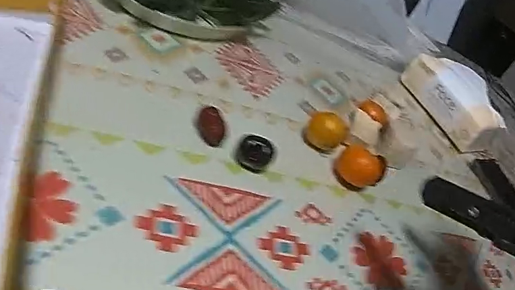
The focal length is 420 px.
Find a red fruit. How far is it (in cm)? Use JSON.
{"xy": [211, 125], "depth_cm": 29.9}
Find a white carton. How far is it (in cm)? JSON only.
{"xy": [456, 93], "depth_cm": 46.7}
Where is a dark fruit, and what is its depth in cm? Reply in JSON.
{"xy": [255, 152], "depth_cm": 29.3}
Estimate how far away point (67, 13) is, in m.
0.354
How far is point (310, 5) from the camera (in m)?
0.513
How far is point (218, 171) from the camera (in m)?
0.294
